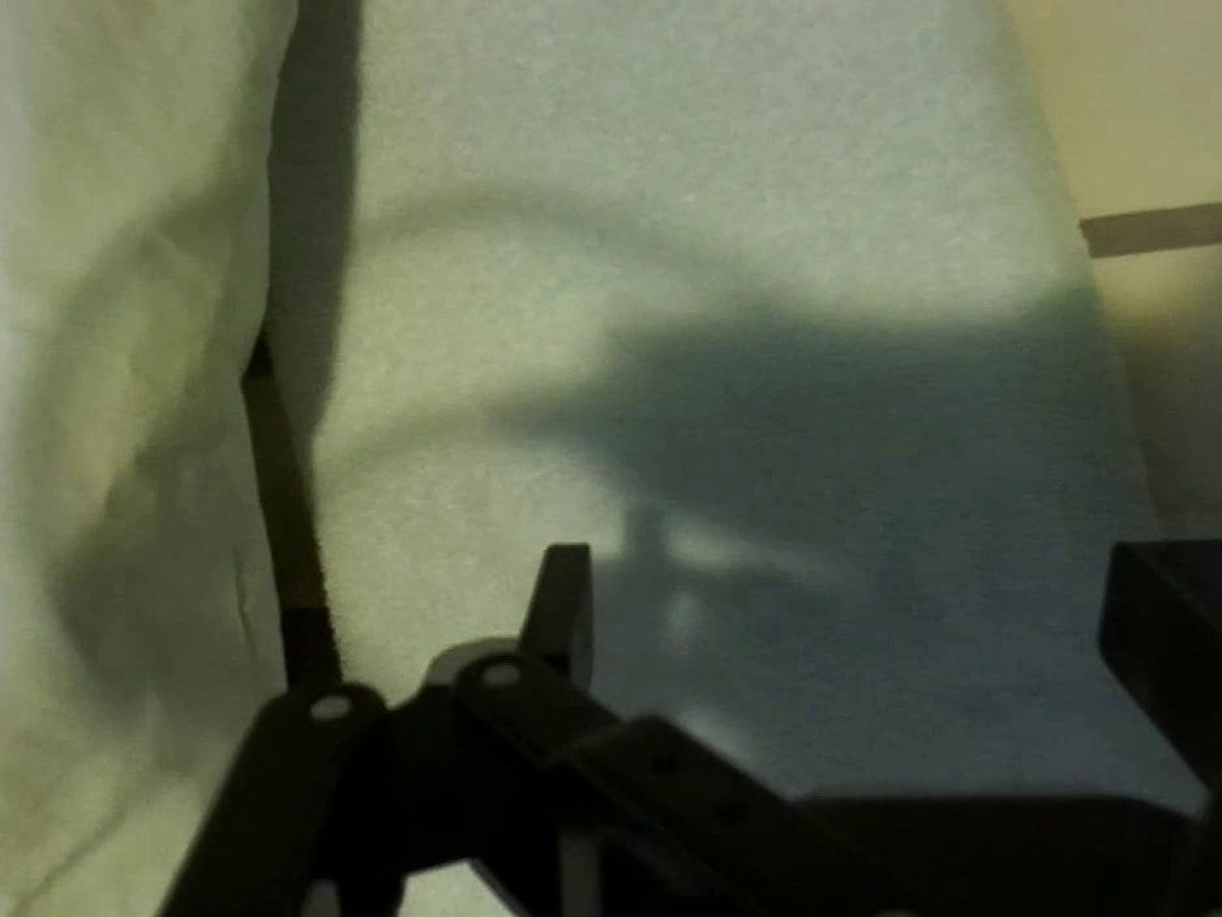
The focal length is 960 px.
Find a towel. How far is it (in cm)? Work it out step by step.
Location: (668, 121)
Opposite edges: (303, 391), (1123, 391)
Span in pixels = 1123 − 303 = 820 px
True span ≈ 20.2 cm
Depth = focal length × true span / span in pixels = 960 × 20.2 / 820 = 23.6 cm
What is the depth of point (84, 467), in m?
0.178
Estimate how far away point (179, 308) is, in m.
0.188
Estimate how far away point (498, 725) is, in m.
0.106
